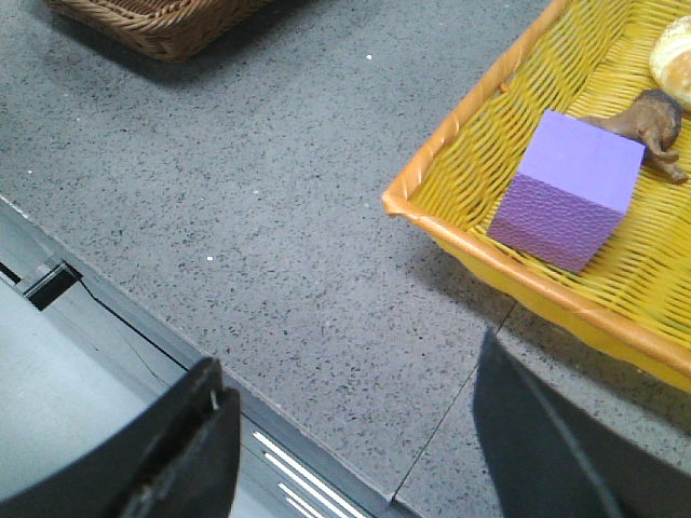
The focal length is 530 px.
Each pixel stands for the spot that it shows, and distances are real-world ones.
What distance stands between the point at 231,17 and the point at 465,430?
39.2 centimetres

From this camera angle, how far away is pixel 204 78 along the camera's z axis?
18.00 inches

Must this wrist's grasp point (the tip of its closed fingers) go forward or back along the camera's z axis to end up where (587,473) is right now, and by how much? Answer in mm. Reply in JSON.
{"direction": "back", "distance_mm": 48}

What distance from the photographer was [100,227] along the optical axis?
14.42 inches

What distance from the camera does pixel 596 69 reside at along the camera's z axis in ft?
1.461

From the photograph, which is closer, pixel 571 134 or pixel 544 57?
pixel 571 134

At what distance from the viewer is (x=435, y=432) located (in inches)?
11.27

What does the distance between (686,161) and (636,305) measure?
144 millimetres

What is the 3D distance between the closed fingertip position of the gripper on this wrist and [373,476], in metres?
0.179

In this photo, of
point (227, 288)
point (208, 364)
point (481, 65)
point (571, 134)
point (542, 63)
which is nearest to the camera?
point (208, 364)

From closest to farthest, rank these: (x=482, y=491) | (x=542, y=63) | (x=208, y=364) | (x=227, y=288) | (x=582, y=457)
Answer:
(x=582, y=457)
(x=208, y=364)
(x=482, y=491)
(x=227, y=288)
(x=542, y=63)

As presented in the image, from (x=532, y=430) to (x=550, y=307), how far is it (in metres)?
0.194

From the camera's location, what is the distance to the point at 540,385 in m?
0.094

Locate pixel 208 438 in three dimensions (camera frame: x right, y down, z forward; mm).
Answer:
(-24, 35, 97)

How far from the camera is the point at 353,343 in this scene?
1.035 ft

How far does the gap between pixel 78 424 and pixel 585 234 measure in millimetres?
1133

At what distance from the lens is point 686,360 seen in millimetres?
230

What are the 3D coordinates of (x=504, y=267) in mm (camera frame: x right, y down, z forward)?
(79, 10, 259)

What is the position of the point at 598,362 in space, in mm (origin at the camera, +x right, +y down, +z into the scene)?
(148, 66, 308)

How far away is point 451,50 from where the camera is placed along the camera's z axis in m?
0.480

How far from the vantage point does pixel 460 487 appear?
0.271 meters

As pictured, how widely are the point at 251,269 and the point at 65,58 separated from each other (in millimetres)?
289

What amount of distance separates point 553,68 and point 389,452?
302mm

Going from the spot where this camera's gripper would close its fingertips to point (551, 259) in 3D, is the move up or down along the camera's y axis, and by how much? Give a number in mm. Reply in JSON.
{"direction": "up", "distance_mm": 24}

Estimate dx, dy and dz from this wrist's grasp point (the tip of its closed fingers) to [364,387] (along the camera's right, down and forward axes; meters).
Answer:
(0.010, 0.048, 0.183)

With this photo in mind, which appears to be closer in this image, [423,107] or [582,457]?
[582,457]

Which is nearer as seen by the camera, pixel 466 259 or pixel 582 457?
pixel 582 457
